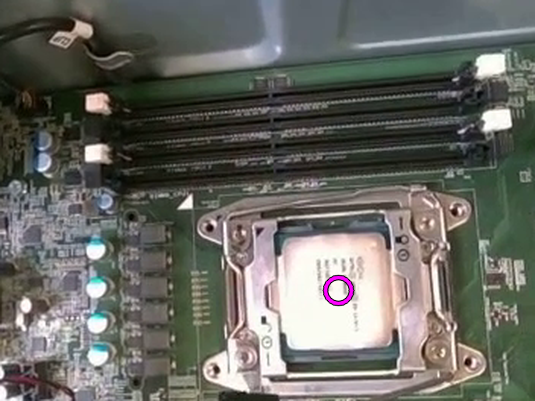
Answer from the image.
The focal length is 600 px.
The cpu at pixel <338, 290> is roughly 4.0 cm across.
